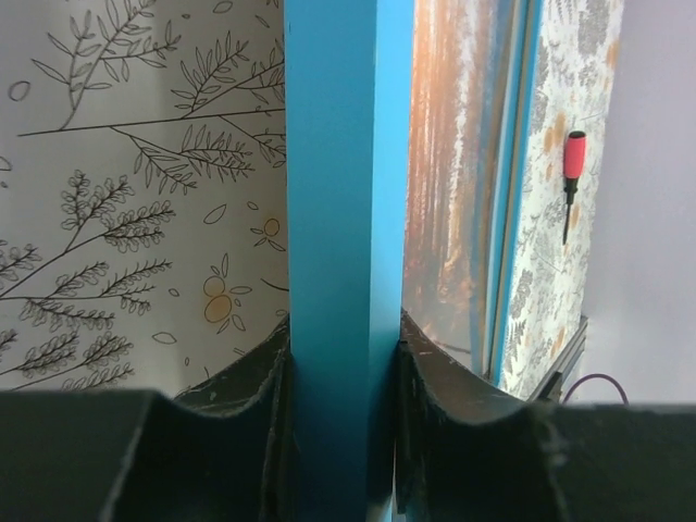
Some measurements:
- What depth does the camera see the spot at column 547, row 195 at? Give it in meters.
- Around 0.502 m
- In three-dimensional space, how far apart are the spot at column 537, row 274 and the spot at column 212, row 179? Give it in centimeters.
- Around 46.0 cm
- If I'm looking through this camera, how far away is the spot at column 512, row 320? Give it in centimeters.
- Around 48.1 cm
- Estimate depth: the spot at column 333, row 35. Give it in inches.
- Around 3.1 in
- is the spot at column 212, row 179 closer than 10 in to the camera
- Yes
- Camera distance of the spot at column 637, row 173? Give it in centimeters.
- Around 73.2 cm
